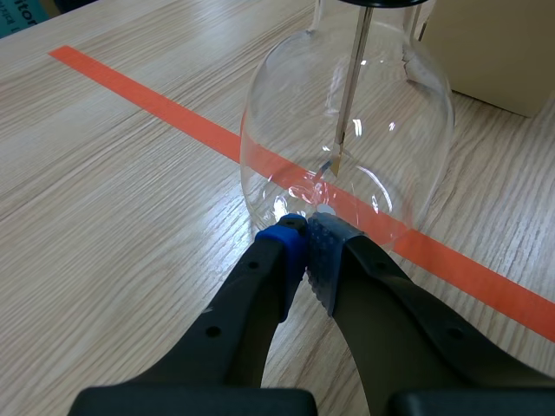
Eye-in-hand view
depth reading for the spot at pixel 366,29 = 105 mm
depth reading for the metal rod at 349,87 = 118 mm
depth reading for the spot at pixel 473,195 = 203 mm
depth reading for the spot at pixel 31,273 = 173 mm
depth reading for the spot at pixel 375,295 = 86 mm
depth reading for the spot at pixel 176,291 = 167 mm
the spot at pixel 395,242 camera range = 183 mm
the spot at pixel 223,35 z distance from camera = 317 mm
